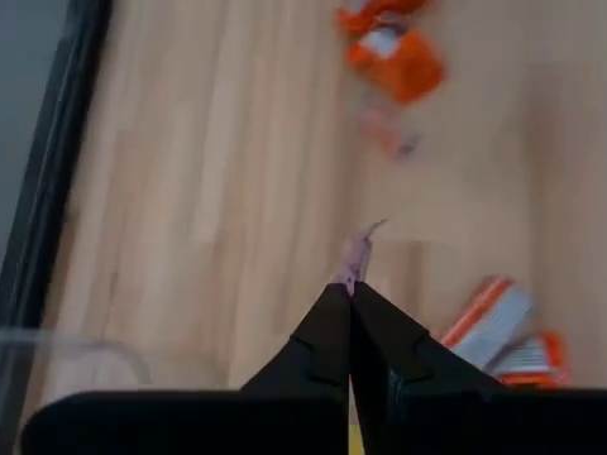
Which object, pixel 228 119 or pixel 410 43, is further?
pixel 228 119

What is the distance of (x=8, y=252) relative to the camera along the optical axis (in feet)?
1.24

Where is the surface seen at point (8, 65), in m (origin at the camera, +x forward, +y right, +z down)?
(0.456, -0.332, -0.183)

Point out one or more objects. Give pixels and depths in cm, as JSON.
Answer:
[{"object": "pink candy", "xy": [353, 257], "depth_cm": 29.9}]

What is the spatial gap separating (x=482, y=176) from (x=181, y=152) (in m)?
0.25

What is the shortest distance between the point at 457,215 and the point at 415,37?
0.447 ft

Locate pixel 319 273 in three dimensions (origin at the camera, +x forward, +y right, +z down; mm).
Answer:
(304, 12, 34)

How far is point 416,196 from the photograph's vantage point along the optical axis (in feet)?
0.99

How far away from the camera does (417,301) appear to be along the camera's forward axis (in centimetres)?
28.3

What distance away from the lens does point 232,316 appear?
0.31m

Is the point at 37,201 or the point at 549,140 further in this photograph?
the point at 37,201

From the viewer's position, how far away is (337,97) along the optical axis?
33.5 centimetres

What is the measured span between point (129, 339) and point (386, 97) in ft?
0.93

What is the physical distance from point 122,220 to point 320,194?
17.8 cm

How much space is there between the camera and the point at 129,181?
36.6cm

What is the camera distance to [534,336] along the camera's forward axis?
0.829 ft

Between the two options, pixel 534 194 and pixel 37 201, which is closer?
pixel 534 194

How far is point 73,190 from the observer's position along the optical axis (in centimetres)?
37.9
